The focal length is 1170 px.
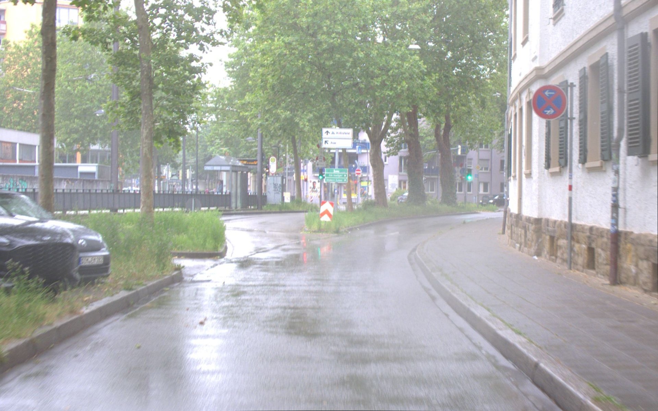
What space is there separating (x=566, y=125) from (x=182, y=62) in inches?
493

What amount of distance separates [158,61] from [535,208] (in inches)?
418

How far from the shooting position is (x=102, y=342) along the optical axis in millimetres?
10724

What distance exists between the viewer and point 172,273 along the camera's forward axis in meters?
18.3

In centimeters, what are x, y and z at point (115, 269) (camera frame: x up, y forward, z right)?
(-97, 1687, -304)

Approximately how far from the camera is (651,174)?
49.5 ft

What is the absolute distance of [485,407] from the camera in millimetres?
7729

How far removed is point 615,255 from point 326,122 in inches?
1541

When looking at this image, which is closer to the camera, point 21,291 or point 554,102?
point 21,291

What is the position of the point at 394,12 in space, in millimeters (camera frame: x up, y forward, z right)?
(9094, 56988, 3304)

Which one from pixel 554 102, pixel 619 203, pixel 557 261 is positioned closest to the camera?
pixel 619 203

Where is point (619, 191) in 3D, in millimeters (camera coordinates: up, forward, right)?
(134, 16953, 4226)

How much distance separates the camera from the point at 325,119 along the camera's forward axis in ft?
184

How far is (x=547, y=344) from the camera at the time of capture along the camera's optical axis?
980cm

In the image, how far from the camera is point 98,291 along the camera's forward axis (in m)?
14.4

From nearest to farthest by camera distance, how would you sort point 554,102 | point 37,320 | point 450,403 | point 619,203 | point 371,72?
point 450,403, point 37,320, point 619,203, point 554,102, point 371,72

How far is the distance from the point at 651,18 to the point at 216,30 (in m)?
17.1

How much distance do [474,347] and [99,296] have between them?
4953 millimetres

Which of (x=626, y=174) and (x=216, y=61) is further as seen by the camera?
(x=216, y=61)

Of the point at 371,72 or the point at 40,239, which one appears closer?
the point at 40,239

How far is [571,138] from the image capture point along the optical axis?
19599 millimetres

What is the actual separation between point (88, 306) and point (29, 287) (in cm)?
126

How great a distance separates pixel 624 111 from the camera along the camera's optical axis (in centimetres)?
1676
